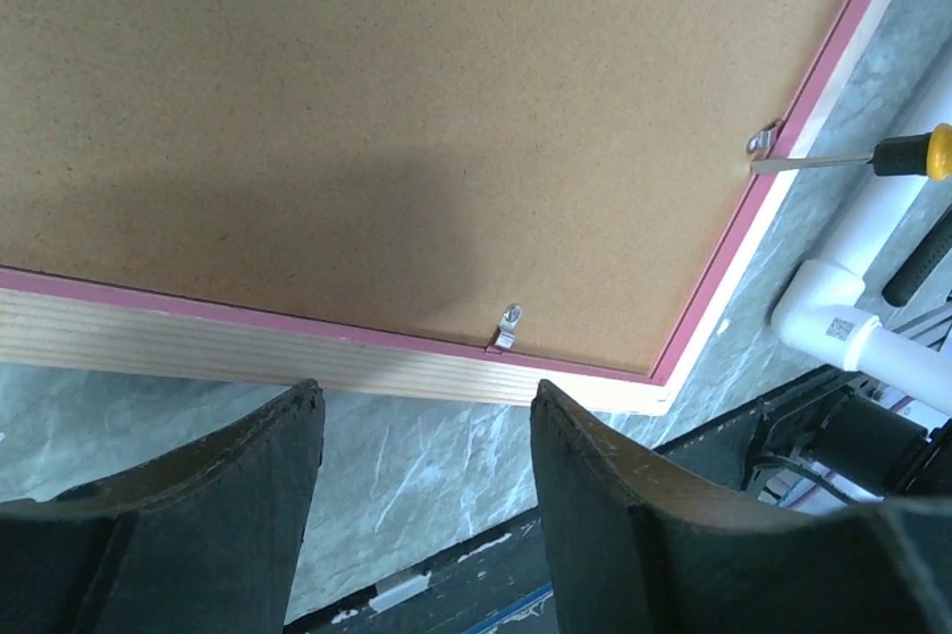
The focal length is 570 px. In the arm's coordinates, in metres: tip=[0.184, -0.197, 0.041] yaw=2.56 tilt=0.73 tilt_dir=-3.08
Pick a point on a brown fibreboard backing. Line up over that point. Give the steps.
Brown fibreboard backing: at (324, 132)
Where the gripper would land: (378, 348)
Offset right in the picture ≈ -0.010 m
Offset up in the picture ≈ 0.061 m
Picture right, in the arm's axes = (cos(yaw), sin(yaw)) = (cos(2.56), sin(2.56)) = (-0.836, 0.549)
Picture up, in the arm's axes = (-sin(yaw), cos(yaw)) = (-0.549, -0.836)
Move = offset right × picture right + offset up × picture up = -0.010 × (-0.836, 0.549) + 0.061 × (-0.549, -0.836) = (-0.025, -0.056) m
Target = tip + move = (0.184, -0.197) + (-0.025, -0.056) = (0.159, -0.253) m
Length of the move = √((-0.025)² + (-0.056)²) = 0.061 m
Already lined up (within 0.02 m)? 0.061 ≥ 0.02, so no
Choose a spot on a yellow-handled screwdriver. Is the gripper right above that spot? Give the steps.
Yellow-handled screwdriver: at (932, 149)
Where the gripper would land: (378, 348)
Offset right in the picture ≈ 0.175 m
Offset up in the picture ≈ 0.049 m
Picture right, in the arm's axes = (cos(yaw), sin(yaw)) = (cos(2.56), sin(2.56)) = (-0.836, 0.549)
Picture up, in the arm's axes = (-sin(yaw), cos(yaw)) = (-0.549, -0.836)
Move = offset right × picture right + offset up × picture up = 0.175 × (-0.836, 0.549) + 0.049 × (-0.549, -0.836) = (-0.173, 0.055) m
Target = tip + move = (0.184, -0.197) + (-0.173, 0.055) = (0.011, -0.142) m
Length of the move = √((-0.173)² + 0.055²) = 0.182 m
Lined up (within 0.02 m)? 0.182 ≥ 0.02, so no
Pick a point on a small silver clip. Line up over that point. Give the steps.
Small silver clip: at (507, 324)
Where the gripper would land: (378, 348)
Offset right in the picture ≈ 0.050 m
Offset up in the picture ≈ -0.007 m, ignoring height (the point only appears above the landing spot because of the viewpoint)
Picture right, in the arm's axes = (cos(yaw), sin(yaw)) = (cos(2.56), sin(2.56)) = (-0.836, 0.549)
Picture up, in the arm's axes = (-sin(yaw), cos(yaw)) = (-0.549, -0.836)
Move = offset right × picture right + offset up × picture up = 0.050 × (-0.836, 0.549) + (-0.007) × (-0.549, -0.836) = (-0.038, 0.033) m
Target = tip + move = (0.184, -0.197) + (-0.038, 0.033) = (0.146, -0.164) m
Length of the move = √((-0.038)² + 0.033²) = 0.050 m
Already lined up (within 0.02 m)? 0.050 ≥ 0.02, so no
